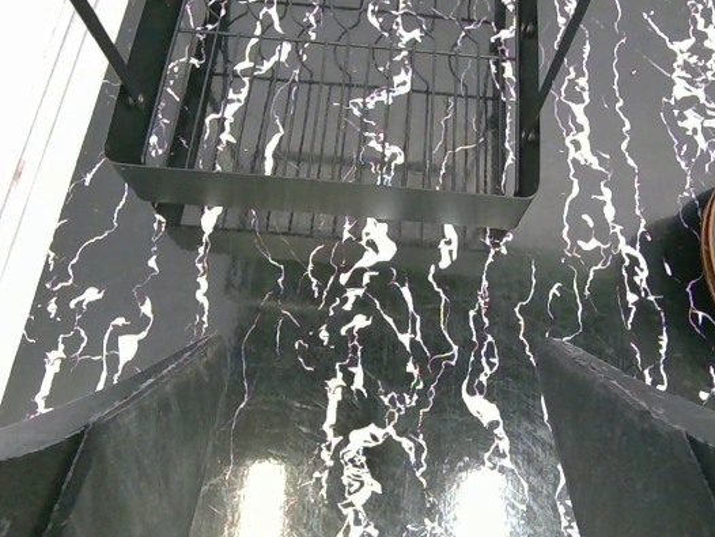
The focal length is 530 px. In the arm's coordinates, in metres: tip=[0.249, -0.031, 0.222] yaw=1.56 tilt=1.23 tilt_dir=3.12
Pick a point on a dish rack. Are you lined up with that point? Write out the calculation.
Dish rack: pixel (299, 83)
Spot straight below the gripper: (373, 428)
Offset right in the image ≈ -0.068 m
Offset up in the image ≈ 0.277 m
Image right, in the arm's axes = (cos(yaw), sin(yaw)) = (cos(1.56), sin(1.56)) = (0.011, 1.000)
Image up, in the arm's axes = (-sin(yaw), cos(yaw)) = (-1.000, 0.011)
Move = offset right × image right + offset up × image up = -0.068 × (0.011, 1.000) + 0.277 × (-1.000, 0.011) = (-0.278, -0.065) m
New position = tip + move = (0.249, -0.031) + (-0.278, -0.065) = (-0.029, -0.096) m
Distance to move = √((-0.278)² + (-0.065)²) = 0.285 m
Lined up (within 0.02 m)? 0.285 ≥ 0.02, so no
